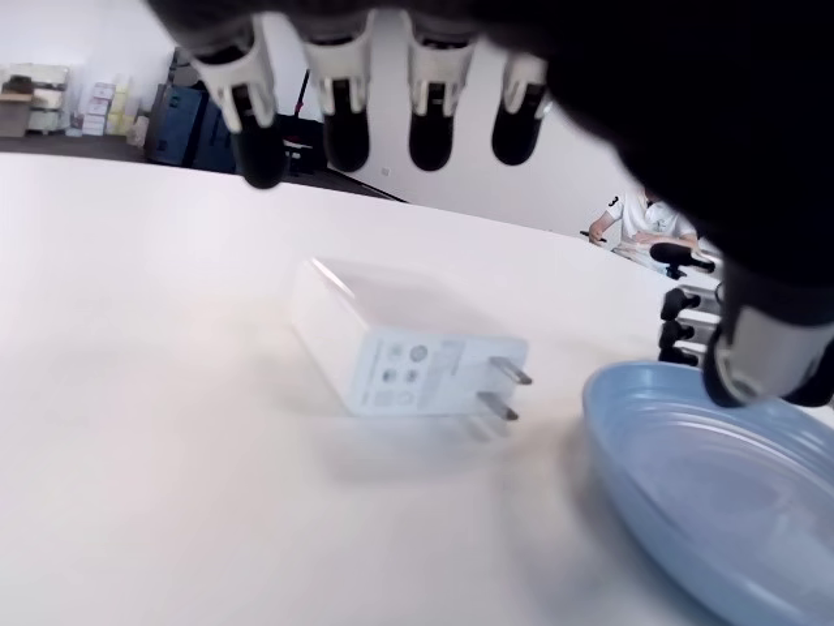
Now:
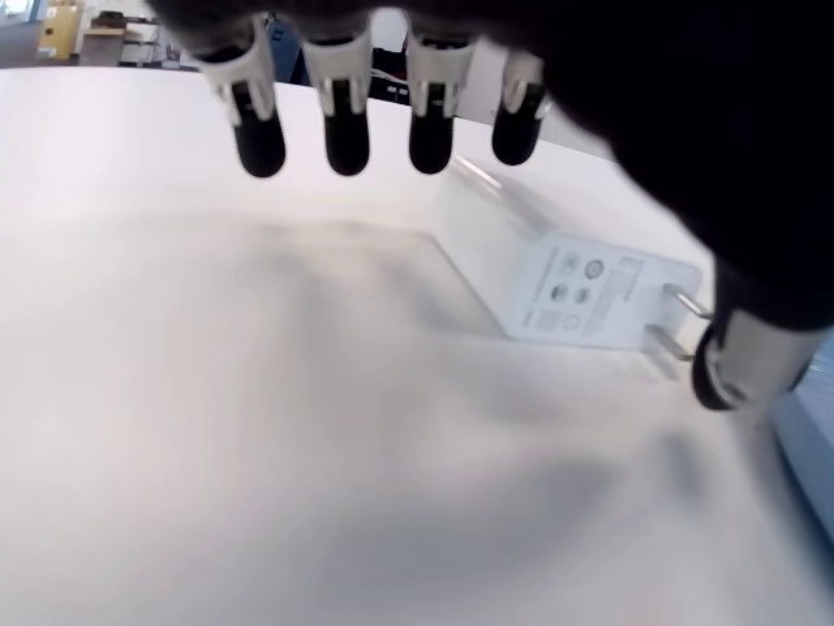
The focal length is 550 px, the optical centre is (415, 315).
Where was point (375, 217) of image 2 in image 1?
[245, 312]
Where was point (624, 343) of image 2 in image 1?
[457, 410]
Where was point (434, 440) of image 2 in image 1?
[283, 502]
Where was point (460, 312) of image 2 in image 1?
[311, 396]
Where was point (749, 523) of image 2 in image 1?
[570, 555]
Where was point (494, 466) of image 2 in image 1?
[330, 520]
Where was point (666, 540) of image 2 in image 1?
[480, 572]
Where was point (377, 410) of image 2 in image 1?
[239, 481]
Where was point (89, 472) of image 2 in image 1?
[40, 533]
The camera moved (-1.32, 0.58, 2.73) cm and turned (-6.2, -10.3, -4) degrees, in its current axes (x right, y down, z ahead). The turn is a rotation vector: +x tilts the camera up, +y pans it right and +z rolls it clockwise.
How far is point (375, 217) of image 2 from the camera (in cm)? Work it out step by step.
Match in image 1: (245, 312)
Lens distortion: small
Without the rotation = (245, 312) rotated by (6.2, 10.3, 4) degrees = (350, 245)
Shift in y = 245 − 217 = 28 px
Pixels from centre = 245 − 315 = -70 px
Depth = (focal length × move down − pixels from centre × move ahead) / shift = (550 × 0.58 − (-70) × 2.73) / 28 = (319 − (-191.1)) / 28 = 510.1 / 28 = 18.2 cm
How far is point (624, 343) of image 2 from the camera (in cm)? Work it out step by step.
Match in image 1: (457, 410)
Lens distortion: too large to triangulate
Depth by eye ≈ 13.4 cm
